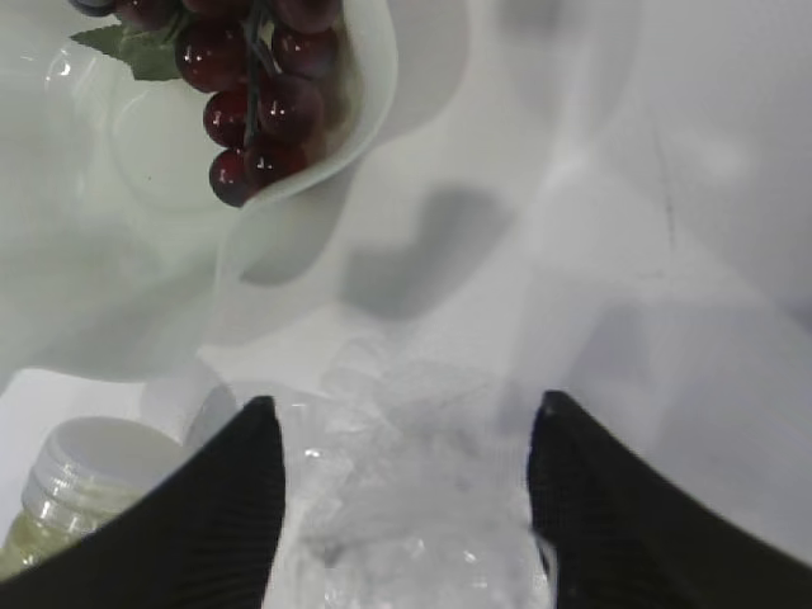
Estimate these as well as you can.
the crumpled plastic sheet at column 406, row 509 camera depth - 17.3 cm
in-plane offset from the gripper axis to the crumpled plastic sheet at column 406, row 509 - right by 0.2 cm; down by 5.6 cm
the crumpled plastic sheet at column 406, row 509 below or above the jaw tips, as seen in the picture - below
